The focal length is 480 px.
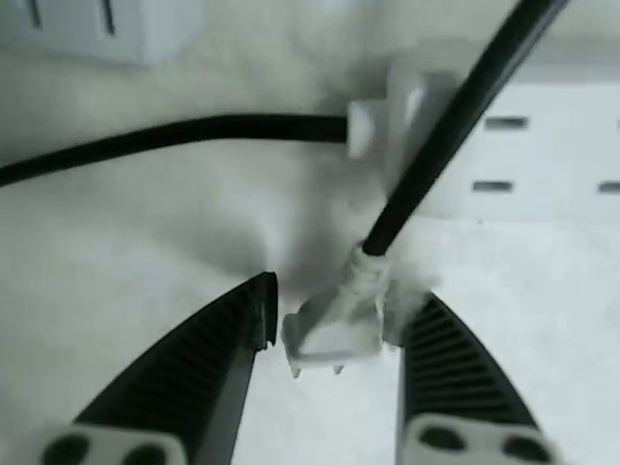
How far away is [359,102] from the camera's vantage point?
0.09 m

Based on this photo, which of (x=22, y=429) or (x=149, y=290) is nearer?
(x=149, y=290)

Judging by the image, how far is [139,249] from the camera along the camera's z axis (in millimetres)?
121

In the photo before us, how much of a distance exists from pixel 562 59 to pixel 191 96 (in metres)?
0.07

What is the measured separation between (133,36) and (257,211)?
0.05 m

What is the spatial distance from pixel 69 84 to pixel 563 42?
0.320 ft

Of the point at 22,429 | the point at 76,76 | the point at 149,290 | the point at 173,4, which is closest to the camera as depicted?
the point at 173,4

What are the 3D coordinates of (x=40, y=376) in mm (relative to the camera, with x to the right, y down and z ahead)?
(-83, 44, 148)

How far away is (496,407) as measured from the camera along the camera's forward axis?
85 millimetres

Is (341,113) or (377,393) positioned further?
(377,393)

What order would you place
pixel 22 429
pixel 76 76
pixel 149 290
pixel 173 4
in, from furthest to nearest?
pixel 22 429, pixel 149 290, pixel 76 76, pixel 173 4

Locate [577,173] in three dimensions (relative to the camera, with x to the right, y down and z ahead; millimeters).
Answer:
(46, -10, 83)

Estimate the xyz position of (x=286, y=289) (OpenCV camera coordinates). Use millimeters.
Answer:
(-6, 15, 126)

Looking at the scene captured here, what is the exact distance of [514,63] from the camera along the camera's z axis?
0.210 feet

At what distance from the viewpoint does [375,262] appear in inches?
3.71

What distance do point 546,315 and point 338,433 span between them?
0.246 ft

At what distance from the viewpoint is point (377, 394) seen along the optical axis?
0.14 m

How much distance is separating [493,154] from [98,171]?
3.33 inches

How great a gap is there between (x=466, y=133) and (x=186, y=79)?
57 millimetres

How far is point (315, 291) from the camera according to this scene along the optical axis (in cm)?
12.6

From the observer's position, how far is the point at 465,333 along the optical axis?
0.341 feet

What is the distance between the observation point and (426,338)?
105 mm

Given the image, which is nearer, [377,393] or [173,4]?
[173,4]
